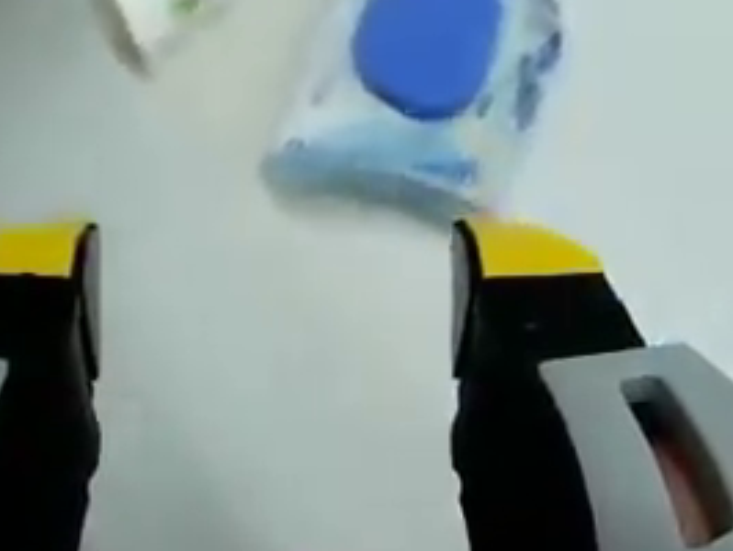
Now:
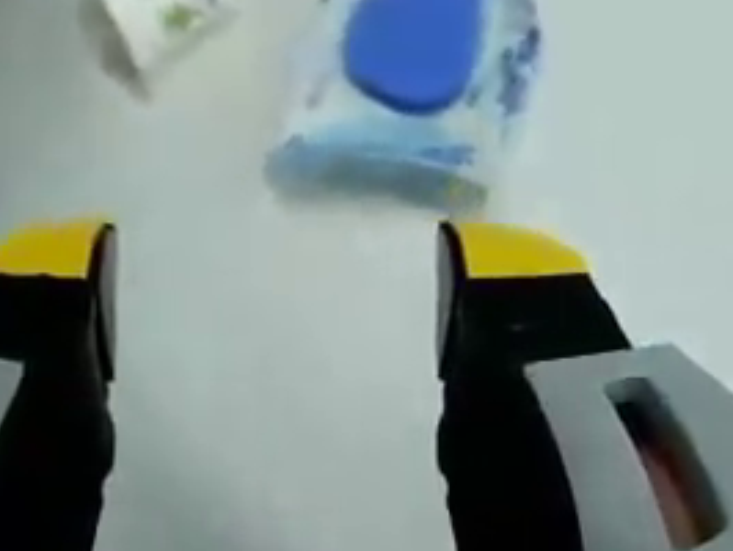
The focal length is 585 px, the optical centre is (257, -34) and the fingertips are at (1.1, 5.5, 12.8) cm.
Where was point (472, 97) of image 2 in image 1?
[483, 106]
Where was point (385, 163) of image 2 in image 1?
[388, 173]
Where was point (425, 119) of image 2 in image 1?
[433, 127]
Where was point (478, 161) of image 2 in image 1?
[484, 173]
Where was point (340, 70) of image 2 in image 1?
[349, 66]
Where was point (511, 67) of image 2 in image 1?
[528, 75]
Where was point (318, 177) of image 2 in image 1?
[319, 181]
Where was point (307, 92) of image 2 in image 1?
[313, 87]
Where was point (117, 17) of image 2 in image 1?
out of view
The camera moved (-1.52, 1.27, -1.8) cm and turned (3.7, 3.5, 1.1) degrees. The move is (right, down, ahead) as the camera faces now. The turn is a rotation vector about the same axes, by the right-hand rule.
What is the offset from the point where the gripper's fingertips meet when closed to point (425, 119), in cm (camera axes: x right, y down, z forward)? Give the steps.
In image 1: (433, 127)
Lens distortion: small
With the camera's turn undone = (433, 127) rotated by (-3.7, -3.5, -1.1) degrees = (401, 162)
Parallax in y = 162 − 119 = 43 px
Pixels from centre = 162 − (-34) = 196 px
Depth = (focal length × move down − pixels from centre × move ahead) ÷ parallax = (585 × 1.27 − 196 × (-1.8)) ÷ 43 = (742.95 − (-352.8)) ÷ 43 = 1095.75 ÷ 43 = 25.5 cm
Right of the camera ≈ 7.8 cm
Down from the camera ≈ 7.1 cm
Offset = (right, down, depth) − fingertips = (7.8, 7.1, 25.5) − (1.1, 5.5, 12.8) = (6.7, 1.6, 12.7) cm
Is that point where the fingertips would close? no
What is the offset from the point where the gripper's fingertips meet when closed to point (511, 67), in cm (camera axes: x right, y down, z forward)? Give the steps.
In image 1: (528, 75)
Lens distortion: large, but it mostly cancels out here
With the camera's turn undone = (528, 75) rotated by (-3.7, -3.5, -1.1) degrees = (491, 106)
Parallax in y = 106 − 67 = 39 px
Pixels from centre = 106 − (-34) = 140 px
Depth = (focal length × move down − pixels from centre × move ahead) ÷ parallax = (585 × 1.27 − 140 × (-1.8)) ÷ 39 = (742.95 − (-252)) ÷ 39 = 994.95 ÷ 39 = 25.5 cm
Right of the camera ≈ 12.0 cm
Down from the camera ≈ 4.8 cm
Offset = (right, down, depth) − fingertips = (12.0, 4.8, 25.5) − (1.1, 5.5, 12.8) = (10.9, -0.7, 12.7) cm
Is that point where the fingertips would close? no
